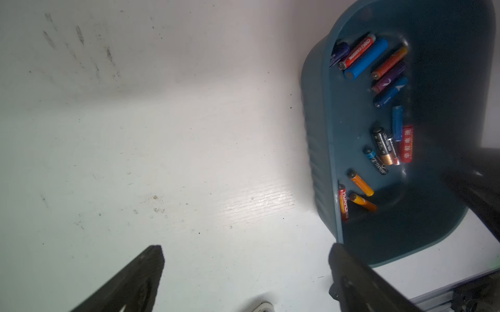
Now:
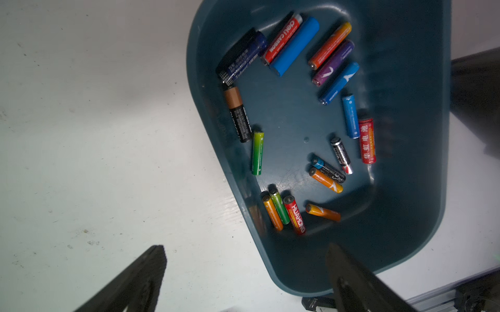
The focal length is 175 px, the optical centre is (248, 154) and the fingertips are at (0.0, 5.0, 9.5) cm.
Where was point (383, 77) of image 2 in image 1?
[425, 92]
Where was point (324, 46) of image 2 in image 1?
[386, 62]
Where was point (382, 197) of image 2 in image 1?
[411, 194]
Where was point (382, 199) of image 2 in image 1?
[411, 195]
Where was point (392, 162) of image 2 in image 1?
[425, 163]
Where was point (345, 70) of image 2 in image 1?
[398, 82]
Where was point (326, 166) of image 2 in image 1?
[375, 157]
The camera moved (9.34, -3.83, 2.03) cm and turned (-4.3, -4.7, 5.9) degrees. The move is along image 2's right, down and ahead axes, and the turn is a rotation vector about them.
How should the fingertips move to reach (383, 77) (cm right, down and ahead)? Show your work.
Match in image 1: (425, 92)
Lens distortion: small
Corrected for the turn = (425, 92) rotated by (4.3, 4.7, -5.9) degrees = (455, 49)
Disparity in x = 455 − 383 = 72 px
Pixels from centre = 455 − 248 = 207 px
Depth = (focal length × move right − pixels from centre × move ahead) ÷ disparity = (175 × 9.34 − 207 × 2.03) ÷ 72 = (1634.5 − 420.21) ÷ 72 = 1214.29 ÷ 72 = 16.9 cm
Right of the camera ≈ 13.1 cm
Down from the camera ≈ -6.9 cm
From the fingertips = (right, down, depth) − fingertips = (13.1, -6.9, 16.9) − (0.0, 5.0, 9.5) = (13.1, -11.9, 7.4) cm
Would closing now pinch that exact spot? no
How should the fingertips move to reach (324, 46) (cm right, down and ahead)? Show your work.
Match in image 1: (386, 62)
Lens distortion: small
Corrected for the turn = (386, 62) rotated by (4.3, 4.7, -5.9) degrees = (406, 20)
Disparity in x = 406 − 324 = 82 px
Pixels from centre = 406 − 248 = 158 px
Depth = (focal length × move right − pixels from centre × move ahead) ÷ disparity = (175 × 9.34 − 158 × 2.03) ÷ 82 = (1634.5 − 320.74) ÷ 82 = 1313.76 ÷ 82 = 16.0 cm
Right of the camera ≈ 7.0 cm
Down from the camera ≈ -9.2 cm
From the fingertips = (right, down, depth) − fingertips = (7.0, -9.2, 16.0) − (0.0, 5.0, 9.5) = (7.0, -14.2, 6.5) cm
Would closing now pinch that exact spot? no
